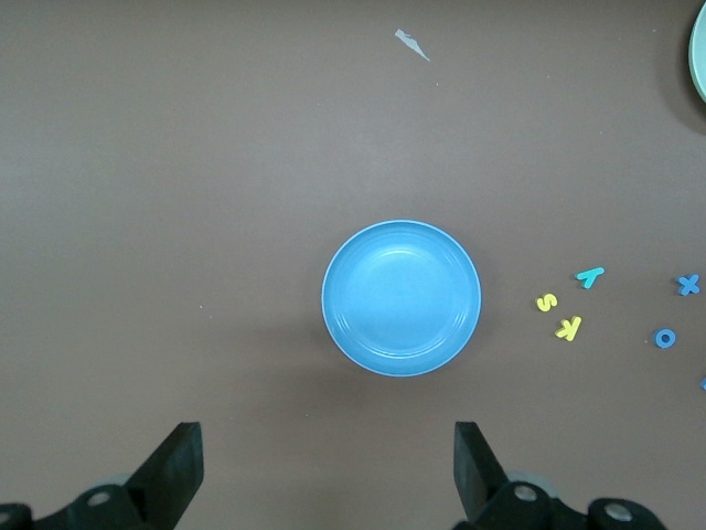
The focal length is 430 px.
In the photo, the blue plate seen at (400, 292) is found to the right of the gripper.
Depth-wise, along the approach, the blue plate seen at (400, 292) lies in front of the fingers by 38.6 centimetres.
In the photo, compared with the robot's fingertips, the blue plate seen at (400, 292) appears higher.
